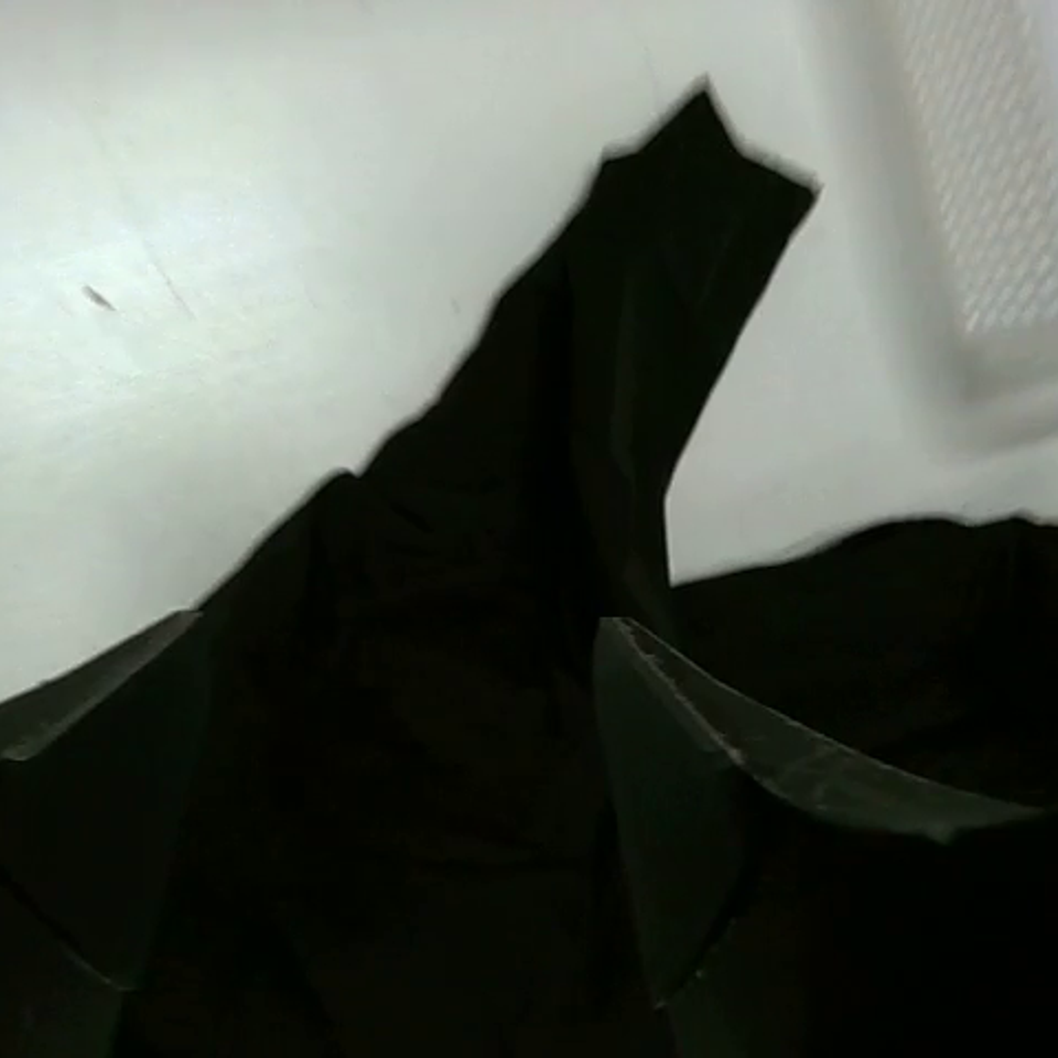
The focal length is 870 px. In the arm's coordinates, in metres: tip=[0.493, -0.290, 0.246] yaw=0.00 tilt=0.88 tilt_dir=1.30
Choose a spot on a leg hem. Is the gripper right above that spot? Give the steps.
Leg hem: at (710, 157)
Spot straight below the gripper: (257, 555)
Error right in the image ≈ 0.205 m
Error up in the image ≈ 0.180 m
Image right, in the arm's axes = (cos(yaw), sin(yaw)) = (cos(0.00), sin(0.00)) = (1.000, 0.000)
Image up, in the arm's axes = (-sin(yaw), cos(yaw)) = (0.000, 1.000)
Move = error right · image right + error up · image up = 0.205 · (1.000, 0.000) + 0.180 · (0.000, 1.000) = (0.205, 0.180) m
New position = tip + move = (0.493, -0.290) + (0.205, 0.180) = (0.698, -0.110) m
Length of the move = √(0.205² + 0.180²) = 0.273 m
Lined up (within 0.02 m)? 0.273 ≥ 0.02, so no
